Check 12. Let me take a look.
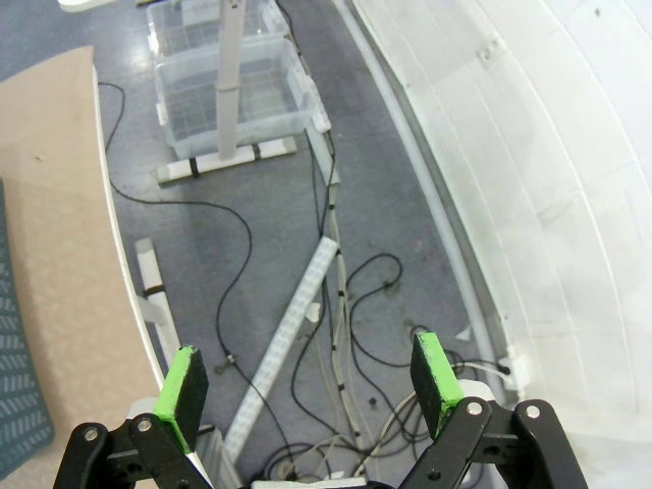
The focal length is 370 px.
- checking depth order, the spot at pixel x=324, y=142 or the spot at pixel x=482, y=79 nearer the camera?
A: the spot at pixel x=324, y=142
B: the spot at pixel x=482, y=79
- B
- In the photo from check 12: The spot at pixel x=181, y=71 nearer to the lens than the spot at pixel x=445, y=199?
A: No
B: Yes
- B
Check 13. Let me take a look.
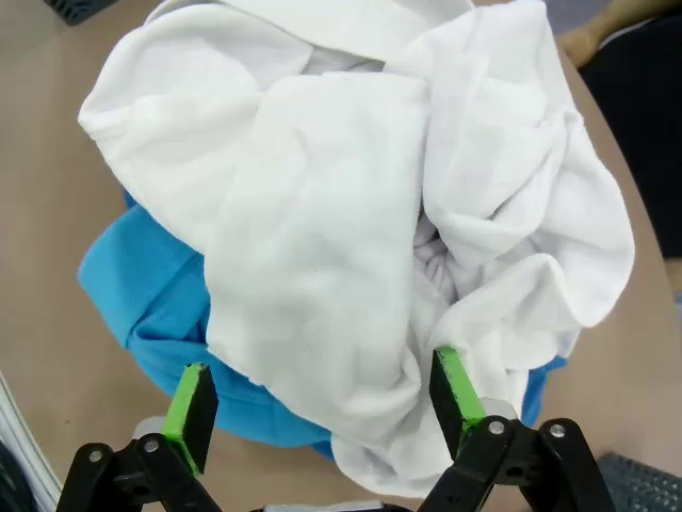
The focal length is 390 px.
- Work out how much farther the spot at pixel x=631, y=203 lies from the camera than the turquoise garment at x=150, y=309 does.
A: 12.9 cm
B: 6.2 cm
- A
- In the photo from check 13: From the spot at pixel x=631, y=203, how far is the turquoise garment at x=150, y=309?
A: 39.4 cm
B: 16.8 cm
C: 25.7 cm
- A
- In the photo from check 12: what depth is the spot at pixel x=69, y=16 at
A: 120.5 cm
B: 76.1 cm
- A
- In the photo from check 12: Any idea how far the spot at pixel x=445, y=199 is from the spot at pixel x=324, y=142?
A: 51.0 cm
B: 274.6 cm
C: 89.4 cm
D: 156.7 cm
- A
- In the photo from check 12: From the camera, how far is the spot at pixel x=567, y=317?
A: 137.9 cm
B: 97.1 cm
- B
